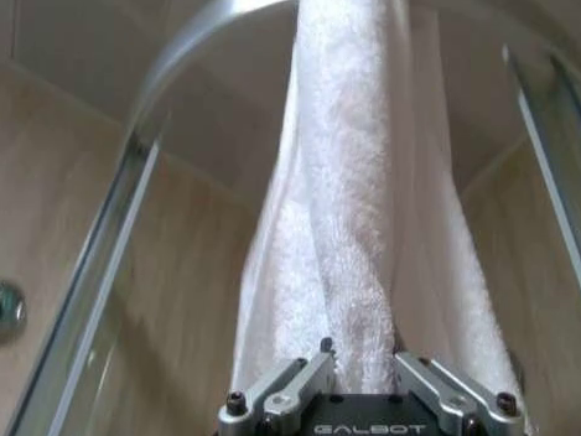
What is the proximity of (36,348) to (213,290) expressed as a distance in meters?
0.355

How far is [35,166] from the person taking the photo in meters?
0.926

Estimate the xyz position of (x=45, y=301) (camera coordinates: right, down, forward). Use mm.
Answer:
(-471, 121, 836)

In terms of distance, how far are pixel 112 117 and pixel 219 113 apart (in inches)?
10.57

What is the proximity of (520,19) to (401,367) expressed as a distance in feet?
1.499

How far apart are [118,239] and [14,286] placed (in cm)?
37.4

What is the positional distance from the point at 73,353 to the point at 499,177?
1054mm

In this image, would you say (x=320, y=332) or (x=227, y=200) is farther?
(x=227, y=200)

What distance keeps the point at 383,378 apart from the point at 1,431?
0.807 m

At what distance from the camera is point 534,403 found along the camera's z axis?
2.713 ft

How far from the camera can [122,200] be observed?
0.618 metres

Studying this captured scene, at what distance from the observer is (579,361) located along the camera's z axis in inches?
30.43

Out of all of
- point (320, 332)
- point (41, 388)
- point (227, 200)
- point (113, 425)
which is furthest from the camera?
point (227, 200)

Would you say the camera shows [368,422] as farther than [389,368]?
No

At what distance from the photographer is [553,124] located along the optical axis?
1.598 ft

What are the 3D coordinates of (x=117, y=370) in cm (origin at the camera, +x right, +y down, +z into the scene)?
(-34.2, 22.8, 84.6)

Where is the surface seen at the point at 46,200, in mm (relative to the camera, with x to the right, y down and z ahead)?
(-510, -29, 911)

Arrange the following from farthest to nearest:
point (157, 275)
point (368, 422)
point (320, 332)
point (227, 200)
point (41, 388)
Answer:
point (227, 200), point (157, 275), point (41, 388), point (320, 332), point (368, 422)

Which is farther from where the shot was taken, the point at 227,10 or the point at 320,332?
the point at 227,10

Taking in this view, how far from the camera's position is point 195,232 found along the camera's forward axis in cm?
104.1

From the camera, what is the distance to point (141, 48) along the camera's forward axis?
93.5 centimetres

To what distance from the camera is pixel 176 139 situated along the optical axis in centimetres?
104.7

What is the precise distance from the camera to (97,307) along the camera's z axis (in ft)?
1.679
